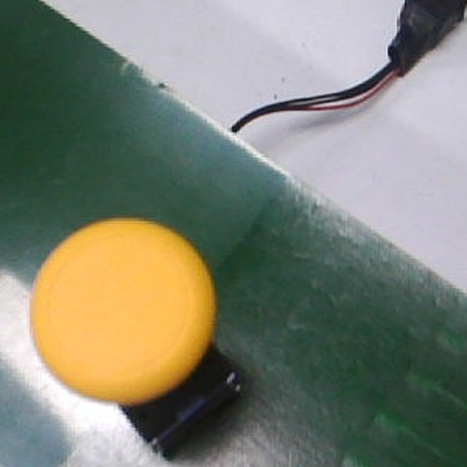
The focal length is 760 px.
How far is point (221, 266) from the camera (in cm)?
23.0
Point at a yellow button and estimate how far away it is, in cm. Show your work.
Location: (122, 304)
Endpoints: (105, 399), (141, 220)
Span in pixels = sqrt((141 - 105)^2 + (399 - 220)^2) = 183 px
True span ≈ 3.7 cm
Depth = focal length * true span / span in pixels = 760 * 3.7 / 183 = 15.4 cm
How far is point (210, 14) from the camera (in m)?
0.333
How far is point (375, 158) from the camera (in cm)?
31.1
